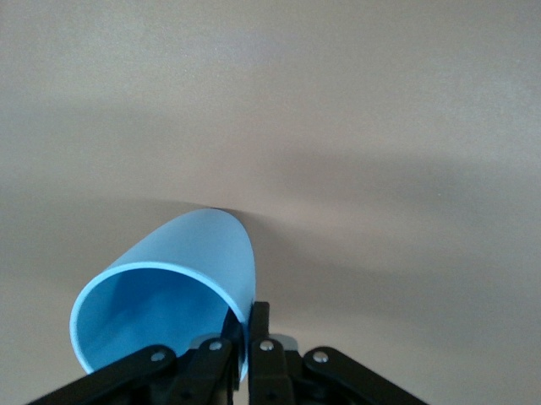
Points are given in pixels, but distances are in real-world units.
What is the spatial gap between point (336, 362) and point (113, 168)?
0.195 metres

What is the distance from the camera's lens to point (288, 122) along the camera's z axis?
0.700 feet

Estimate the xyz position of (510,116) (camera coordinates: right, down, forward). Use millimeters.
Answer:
(151, -55, 205)

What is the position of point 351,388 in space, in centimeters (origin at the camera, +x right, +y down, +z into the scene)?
(2.3, 5.3, 9.3)

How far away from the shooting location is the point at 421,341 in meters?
0.254

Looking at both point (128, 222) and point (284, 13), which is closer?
point (284, 13)

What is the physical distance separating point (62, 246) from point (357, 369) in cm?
23.8

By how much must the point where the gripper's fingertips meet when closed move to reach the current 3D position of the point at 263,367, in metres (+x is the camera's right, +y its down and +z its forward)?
(0.008, -0.007, -0.060)

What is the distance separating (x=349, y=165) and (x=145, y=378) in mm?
169

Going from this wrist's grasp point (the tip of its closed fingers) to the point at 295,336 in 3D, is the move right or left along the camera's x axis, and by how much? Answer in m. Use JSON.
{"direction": "right", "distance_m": 0.029}

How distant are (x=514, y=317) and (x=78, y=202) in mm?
335

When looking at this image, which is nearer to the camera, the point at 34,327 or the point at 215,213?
the point at 215,213

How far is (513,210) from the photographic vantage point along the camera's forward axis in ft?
0.727

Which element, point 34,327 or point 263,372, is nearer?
point 263,372

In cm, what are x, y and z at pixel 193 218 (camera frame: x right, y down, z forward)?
(-4.8, 0.9, 19.7)

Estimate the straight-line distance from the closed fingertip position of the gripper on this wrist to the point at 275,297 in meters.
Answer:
0.087

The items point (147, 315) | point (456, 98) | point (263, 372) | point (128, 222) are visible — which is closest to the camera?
point (263, 372)

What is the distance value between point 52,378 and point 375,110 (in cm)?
34.3

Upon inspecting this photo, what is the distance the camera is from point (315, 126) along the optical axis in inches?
8.39

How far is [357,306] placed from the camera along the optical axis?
24.8cm

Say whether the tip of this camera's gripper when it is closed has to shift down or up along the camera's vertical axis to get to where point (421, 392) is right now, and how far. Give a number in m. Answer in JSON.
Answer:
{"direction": "down", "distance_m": 0.096}

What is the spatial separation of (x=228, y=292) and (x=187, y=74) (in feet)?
0.479

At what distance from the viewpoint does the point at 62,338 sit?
27.1 cm

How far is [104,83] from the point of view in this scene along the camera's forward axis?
21.2 centimetres

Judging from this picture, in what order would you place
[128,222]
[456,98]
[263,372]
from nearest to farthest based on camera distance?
[263,372] < [456,98] < [128,222]

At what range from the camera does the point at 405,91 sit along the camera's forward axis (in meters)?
0.204

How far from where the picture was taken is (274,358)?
4.33 inches
